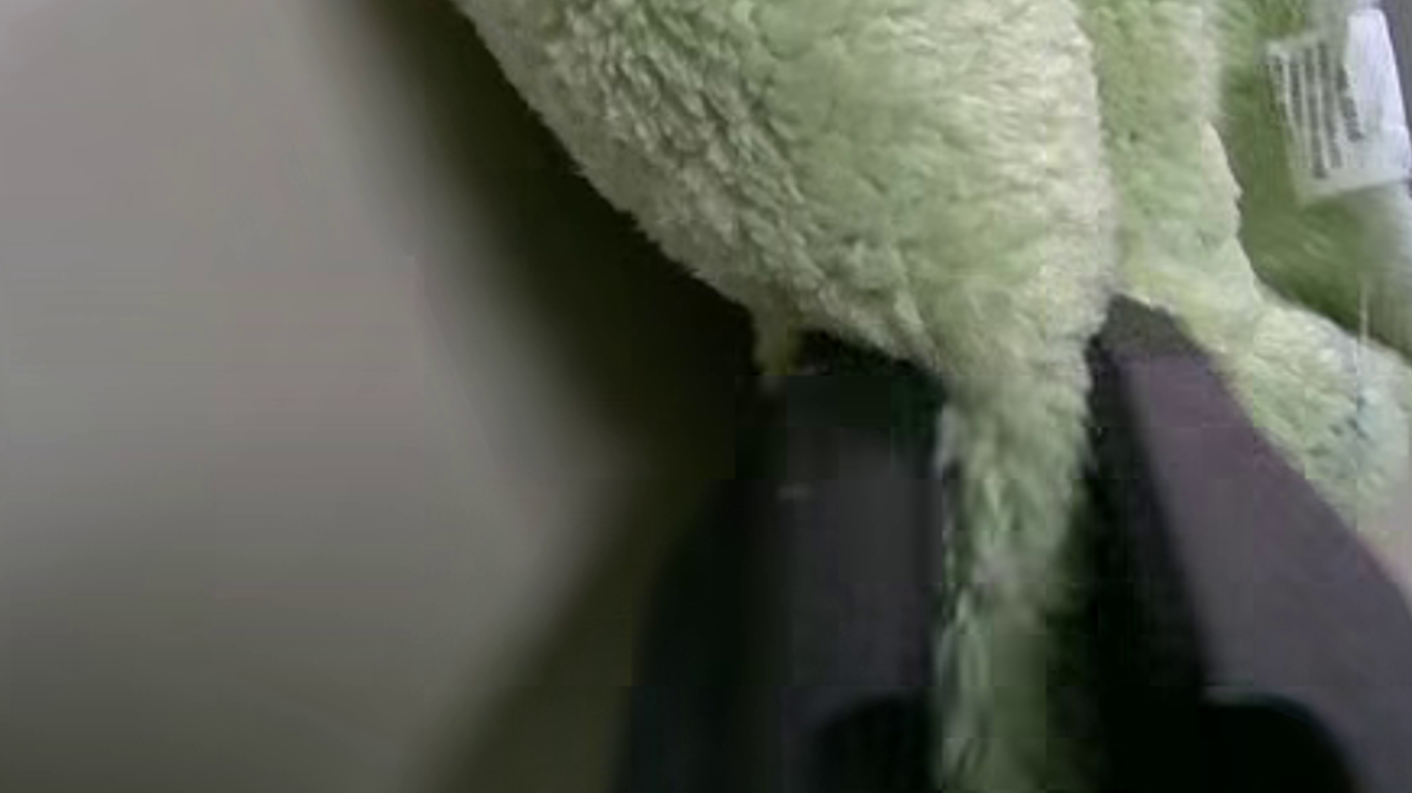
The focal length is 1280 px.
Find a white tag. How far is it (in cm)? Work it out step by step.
Location: (1335, 101)
Edge pixels: (1326, 32), (1359, 188)
Span in the image = √((1359 − 1326)² + (188 − 32)²) = 159 px
Actual span ≈ 1.7 cm
Distance from the camera = focal length × actual span / span in the image = 1280 × 1.7 / 159 = 13.7 cm
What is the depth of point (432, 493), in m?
0.101
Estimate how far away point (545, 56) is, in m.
0.086
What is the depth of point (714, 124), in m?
0.081
